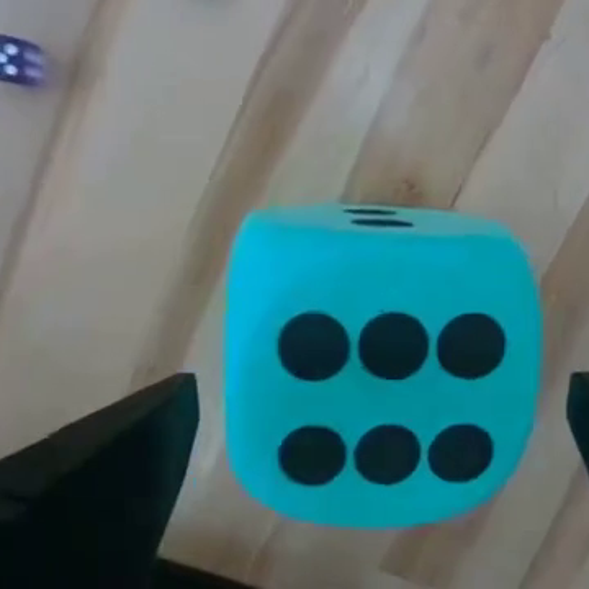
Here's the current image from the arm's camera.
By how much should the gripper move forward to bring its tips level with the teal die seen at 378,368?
1.7 centimetres from the fingertips.

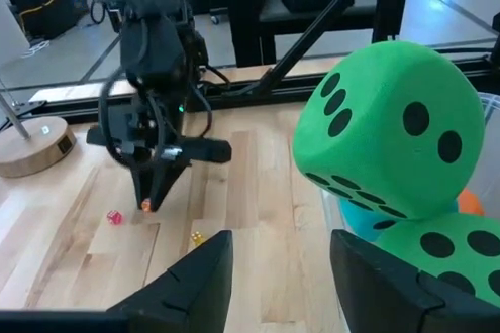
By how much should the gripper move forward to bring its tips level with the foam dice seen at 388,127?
5.6 centimetres from the fingertips.

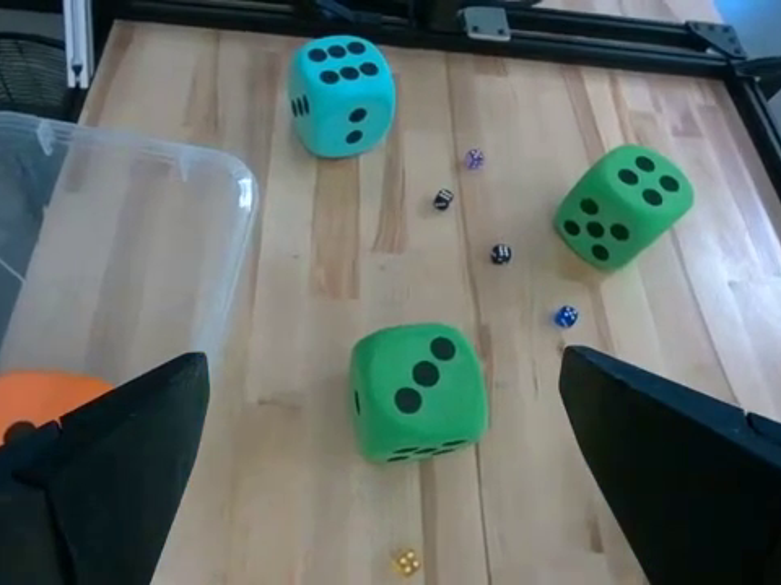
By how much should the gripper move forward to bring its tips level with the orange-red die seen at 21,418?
15.5 centimetres from the fingertips.

